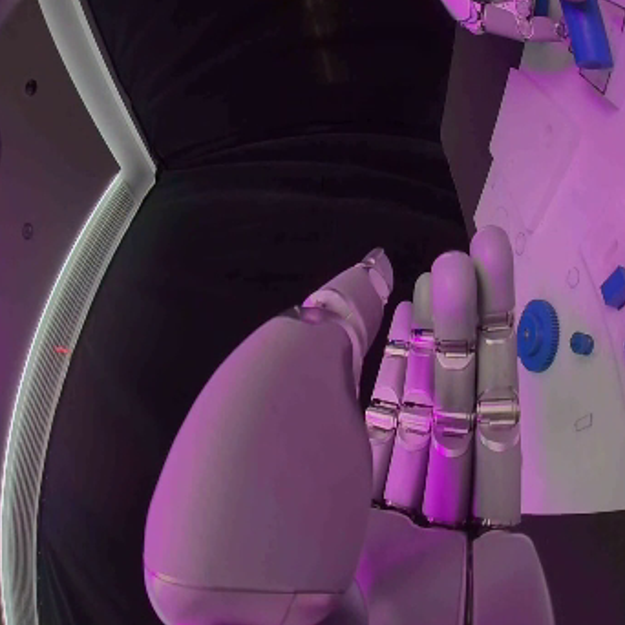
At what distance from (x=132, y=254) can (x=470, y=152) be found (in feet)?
4.72

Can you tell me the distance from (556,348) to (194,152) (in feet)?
5.74

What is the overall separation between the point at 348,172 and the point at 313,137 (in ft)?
1.02

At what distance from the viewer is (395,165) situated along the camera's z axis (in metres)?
0.87

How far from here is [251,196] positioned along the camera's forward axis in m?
1.00

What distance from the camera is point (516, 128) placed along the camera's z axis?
0.21m

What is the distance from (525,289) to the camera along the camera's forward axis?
22.2 centimetres

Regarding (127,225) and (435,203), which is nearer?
(435,203)

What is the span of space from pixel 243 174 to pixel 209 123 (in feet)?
1.45

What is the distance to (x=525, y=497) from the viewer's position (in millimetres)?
169

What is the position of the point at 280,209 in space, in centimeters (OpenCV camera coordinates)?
(-12.1, -31.0, 90.9)

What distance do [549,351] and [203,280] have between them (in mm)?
932

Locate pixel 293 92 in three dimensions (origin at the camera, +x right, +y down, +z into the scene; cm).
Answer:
(-10.1, -81.2, 100.0)

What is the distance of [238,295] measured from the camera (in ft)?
2.56

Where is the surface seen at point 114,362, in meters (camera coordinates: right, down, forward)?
(-0.822, 0.132, 0.838)

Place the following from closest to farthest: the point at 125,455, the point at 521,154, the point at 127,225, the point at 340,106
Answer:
the point at 521,154
the point at 125,455
the point at 340,106
the point at 127,225

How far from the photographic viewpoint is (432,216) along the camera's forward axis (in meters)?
0.73

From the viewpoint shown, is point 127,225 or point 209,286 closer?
point 209,286

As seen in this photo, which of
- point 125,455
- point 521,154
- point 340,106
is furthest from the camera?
point 340,106

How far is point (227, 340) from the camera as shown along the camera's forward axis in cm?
71.7

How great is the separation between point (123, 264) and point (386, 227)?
1292mm

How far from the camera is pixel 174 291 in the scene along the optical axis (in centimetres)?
88.4

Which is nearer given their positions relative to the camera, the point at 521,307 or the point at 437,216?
the point at 521,307
